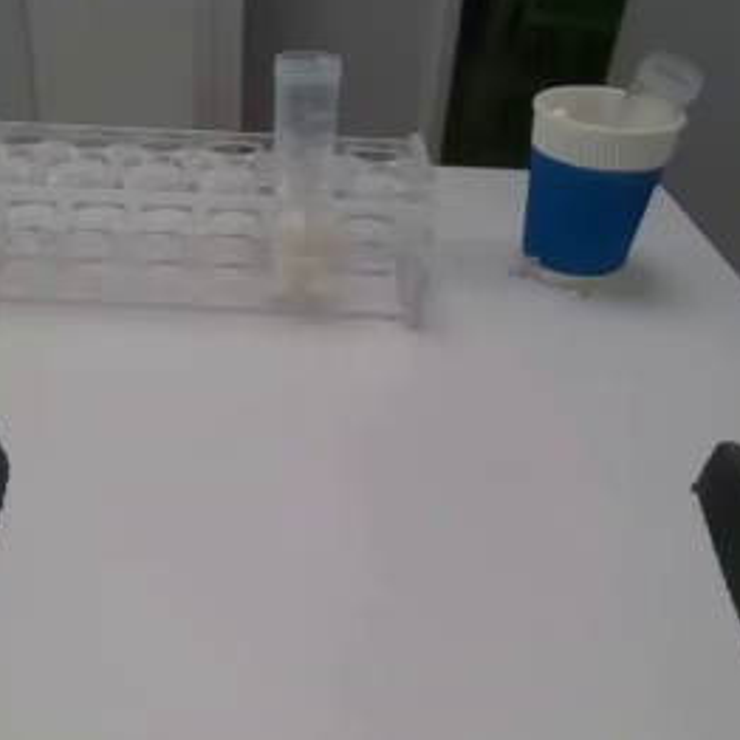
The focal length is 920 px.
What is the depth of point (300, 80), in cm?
42.4
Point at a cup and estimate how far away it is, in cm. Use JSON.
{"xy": [605, 136], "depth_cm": 45.6}
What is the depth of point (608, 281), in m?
0.521
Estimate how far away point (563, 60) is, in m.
2.522
